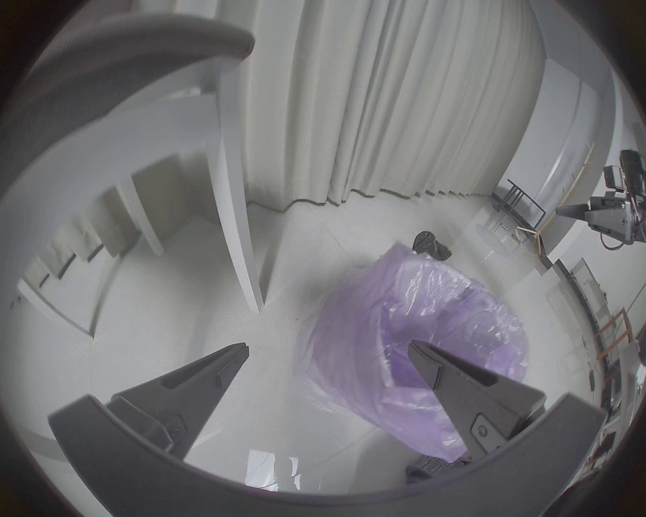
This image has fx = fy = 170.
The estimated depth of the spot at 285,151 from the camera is 461 mm.
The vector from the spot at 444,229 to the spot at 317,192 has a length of 718 mm.
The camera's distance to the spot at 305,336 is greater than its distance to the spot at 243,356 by 271 mm.
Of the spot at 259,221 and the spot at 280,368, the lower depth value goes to the spot at 280,368.
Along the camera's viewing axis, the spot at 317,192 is 647 mm out.
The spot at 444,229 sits 834 mm from the camera.
